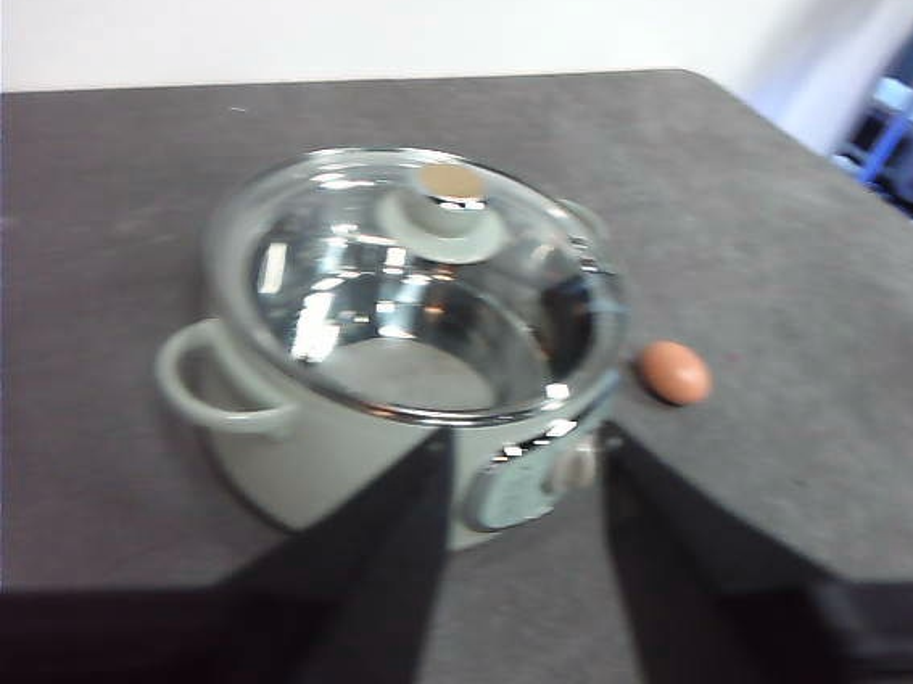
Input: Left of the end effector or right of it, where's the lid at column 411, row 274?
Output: Left.
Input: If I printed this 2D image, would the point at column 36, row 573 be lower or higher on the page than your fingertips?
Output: Lower.
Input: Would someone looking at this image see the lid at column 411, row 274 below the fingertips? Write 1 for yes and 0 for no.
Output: 0.
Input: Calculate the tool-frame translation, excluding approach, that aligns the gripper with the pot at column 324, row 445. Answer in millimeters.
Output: Left 96 millimeters; down 114 millimeters.
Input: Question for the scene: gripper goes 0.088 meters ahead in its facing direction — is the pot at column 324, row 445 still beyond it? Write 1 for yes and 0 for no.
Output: 1
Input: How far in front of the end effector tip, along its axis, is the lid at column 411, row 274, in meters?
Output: About 0.366 meters.
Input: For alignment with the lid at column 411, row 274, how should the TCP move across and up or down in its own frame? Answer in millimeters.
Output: Left 81 millimeters; down 90 millimeters.
